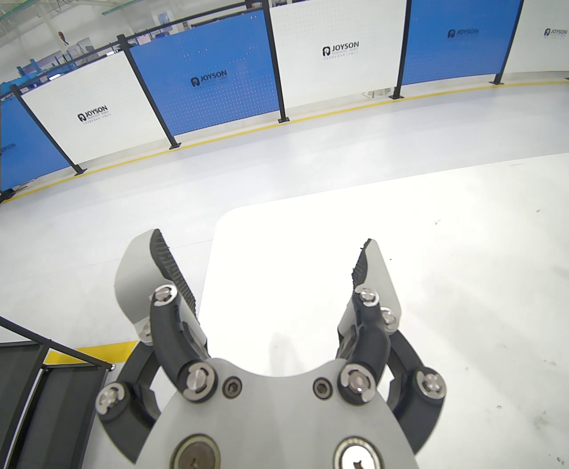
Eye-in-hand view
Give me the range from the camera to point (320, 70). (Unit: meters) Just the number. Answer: 2.37
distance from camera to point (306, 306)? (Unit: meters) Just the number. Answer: 0.29
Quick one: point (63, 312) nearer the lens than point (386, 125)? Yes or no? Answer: Yes
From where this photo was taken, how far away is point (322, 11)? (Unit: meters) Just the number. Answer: 1.97
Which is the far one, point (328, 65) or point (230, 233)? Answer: point (328, 65)
